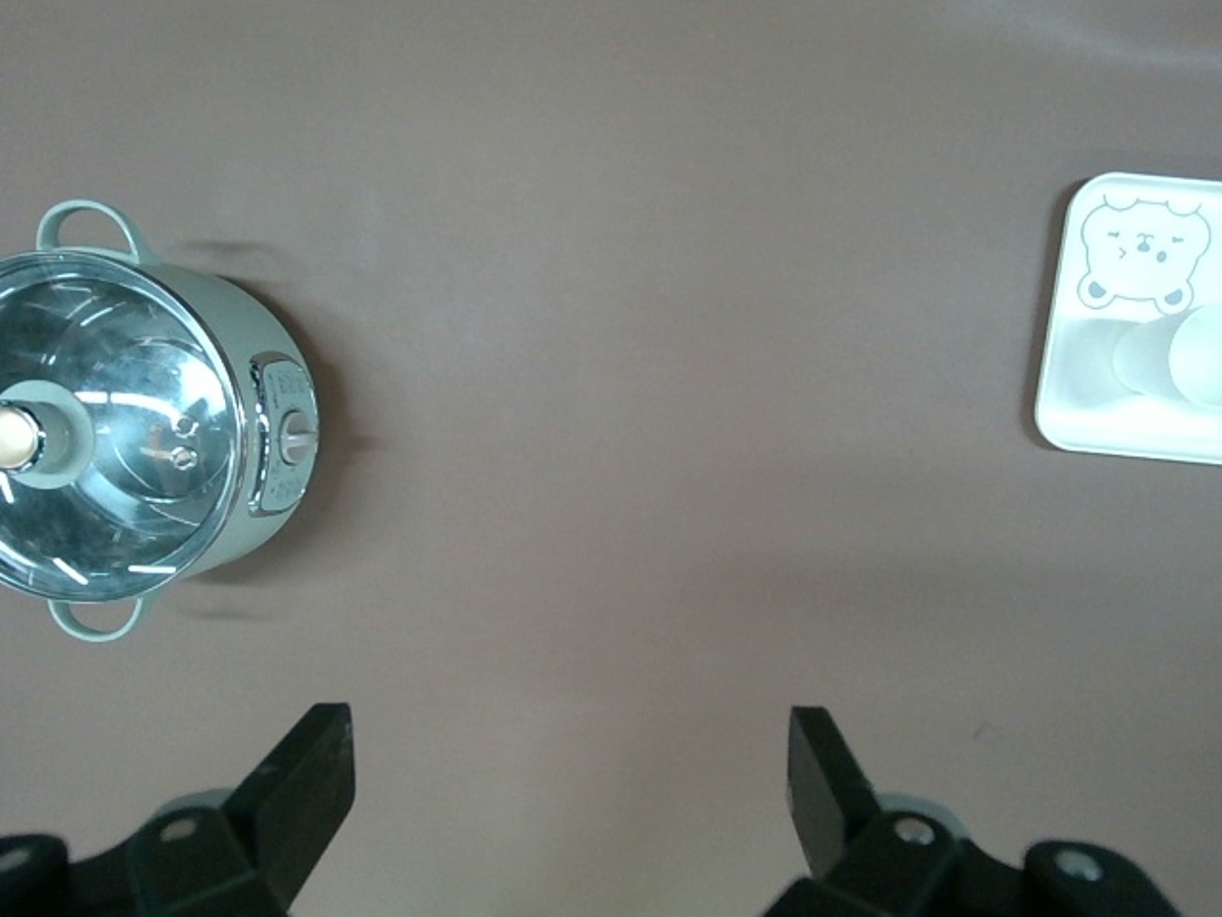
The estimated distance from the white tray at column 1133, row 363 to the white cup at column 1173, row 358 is 50 millimeters.
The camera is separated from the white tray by 574 millimeters.
